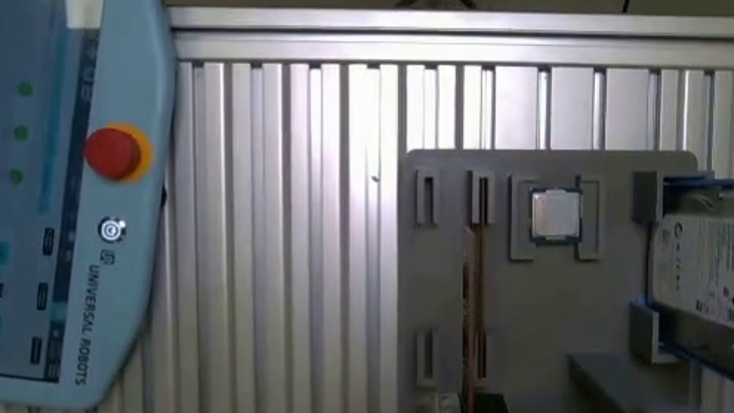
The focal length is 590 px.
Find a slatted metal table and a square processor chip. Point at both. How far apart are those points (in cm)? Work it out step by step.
Slatted metal table: pixel (284, 243), depth ≈ 40.7 cm
Square processor chip: pixel (552, 216), depth ≈ 39.5 cm
Offset across the image ≈ 18.4 cm
Depth offset = 40.7 − 39.5 = 1.2 cm
Straight-line distance = √(offset across the image² + depth offset²) = √(18.4² + 1.2²) = 18.4 cm
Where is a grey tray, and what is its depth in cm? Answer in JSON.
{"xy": [564, 317], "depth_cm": 41.2}
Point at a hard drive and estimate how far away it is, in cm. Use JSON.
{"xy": [727, 287], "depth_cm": 31.6}
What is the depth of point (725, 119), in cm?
41.3
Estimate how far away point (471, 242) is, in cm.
40.3
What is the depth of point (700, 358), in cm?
34.6
